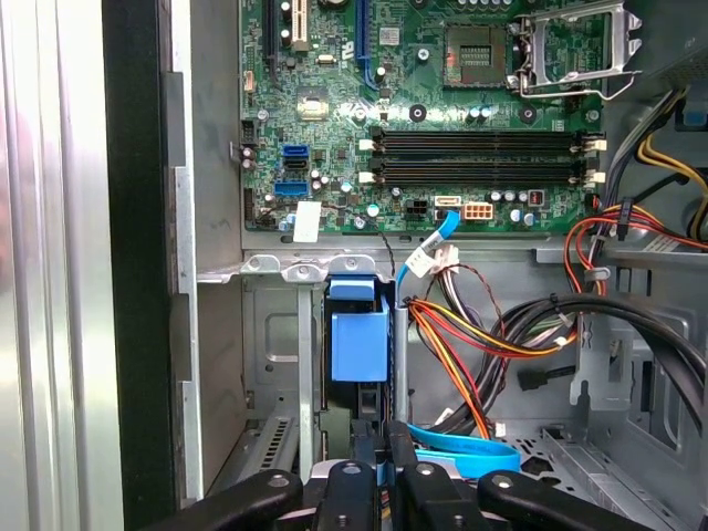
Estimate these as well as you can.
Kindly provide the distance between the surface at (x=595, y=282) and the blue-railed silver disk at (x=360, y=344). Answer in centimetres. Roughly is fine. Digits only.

19

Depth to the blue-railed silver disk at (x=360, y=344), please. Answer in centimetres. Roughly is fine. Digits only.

16

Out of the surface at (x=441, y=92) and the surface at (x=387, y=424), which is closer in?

surface at (x=387, y=424)

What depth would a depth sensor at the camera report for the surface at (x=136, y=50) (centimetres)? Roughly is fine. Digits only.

14

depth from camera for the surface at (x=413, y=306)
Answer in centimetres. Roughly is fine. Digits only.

27

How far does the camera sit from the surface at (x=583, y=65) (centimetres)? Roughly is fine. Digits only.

29

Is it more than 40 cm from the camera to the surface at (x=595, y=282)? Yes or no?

no

